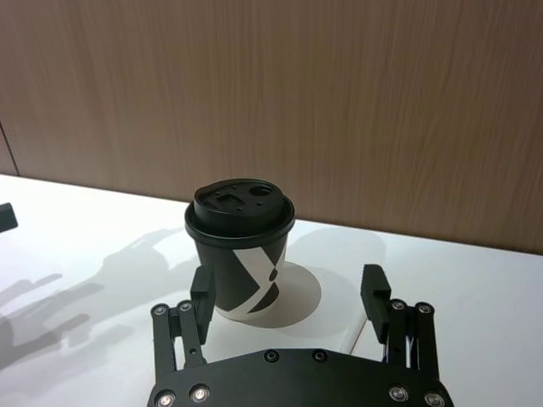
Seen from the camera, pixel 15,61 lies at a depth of 19.2 in.
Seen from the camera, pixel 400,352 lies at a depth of 5.2 in.
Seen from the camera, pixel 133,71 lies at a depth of 17.3 in.
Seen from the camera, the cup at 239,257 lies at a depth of 10.5 in.
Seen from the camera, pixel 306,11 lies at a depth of 13.7 in.
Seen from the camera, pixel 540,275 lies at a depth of 14.6 in.
